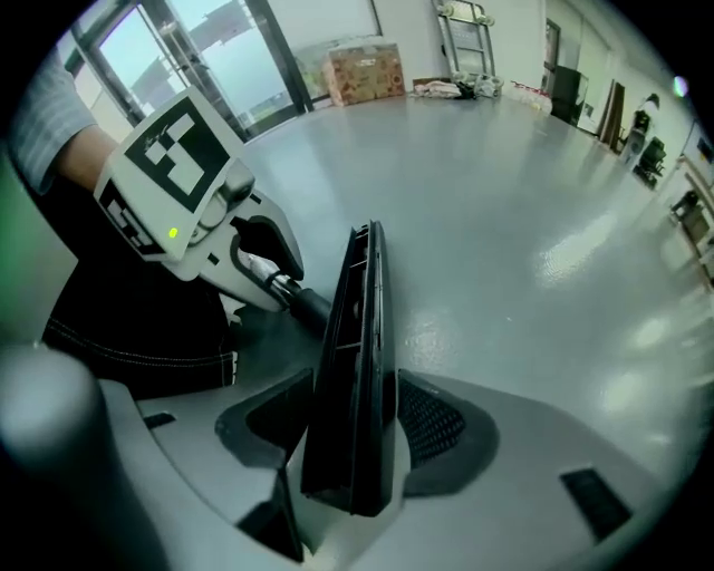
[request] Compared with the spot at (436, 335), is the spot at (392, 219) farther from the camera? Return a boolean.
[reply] true
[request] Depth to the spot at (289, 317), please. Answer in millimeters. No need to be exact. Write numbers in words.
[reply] two hundred thirty-seven millimetres
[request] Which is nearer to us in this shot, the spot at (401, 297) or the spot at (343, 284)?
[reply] the spot at (343, 284)
